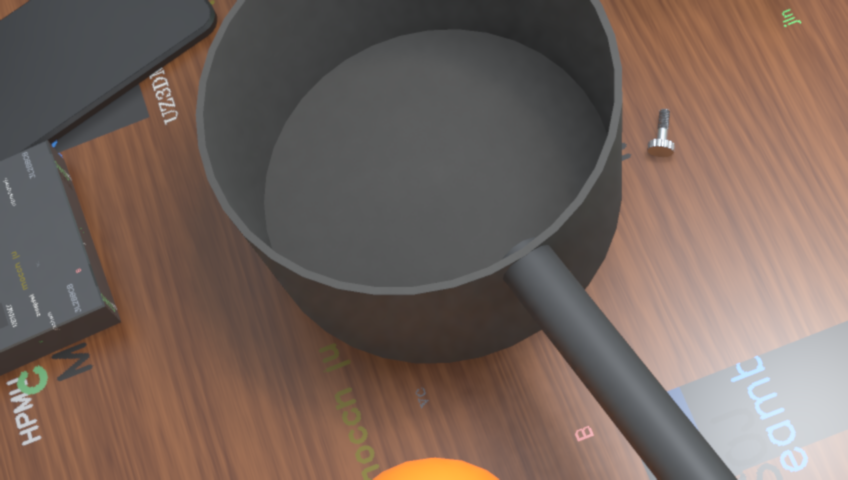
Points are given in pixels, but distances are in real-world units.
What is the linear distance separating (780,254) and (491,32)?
16.8 centimetres

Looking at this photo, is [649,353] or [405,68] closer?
[649,353]

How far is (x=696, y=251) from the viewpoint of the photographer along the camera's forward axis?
660mm

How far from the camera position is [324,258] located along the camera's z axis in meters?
0.68

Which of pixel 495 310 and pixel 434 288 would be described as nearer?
pixel 434 288

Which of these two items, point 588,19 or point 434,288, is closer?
point 434,288

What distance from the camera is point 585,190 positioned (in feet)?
1.89

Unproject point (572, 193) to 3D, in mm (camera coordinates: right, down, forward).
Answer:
(65, -21, 674)

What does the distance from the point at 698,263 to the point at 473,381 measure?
10.9 centimetres

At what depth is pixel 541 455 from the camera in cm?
63.6

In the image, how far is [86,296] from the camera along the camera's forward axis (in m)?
0.67

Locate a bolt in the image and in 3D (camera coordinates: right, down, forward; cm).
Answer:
(661,140), at (10.4, -4.4, 66.8)

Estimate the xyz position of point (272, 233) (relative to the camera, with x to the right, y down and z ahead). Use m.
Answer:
(-0.068, -0.003, 0.688)

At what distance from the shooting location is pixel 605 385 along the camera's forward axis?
0.54 meters

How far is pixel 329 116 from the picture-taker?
706mm

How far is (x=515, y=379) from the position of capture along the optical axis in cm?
65.0

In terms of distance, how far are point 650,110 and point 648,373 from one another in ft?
0.61

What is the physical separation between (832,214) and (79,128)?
35.0 centimetres
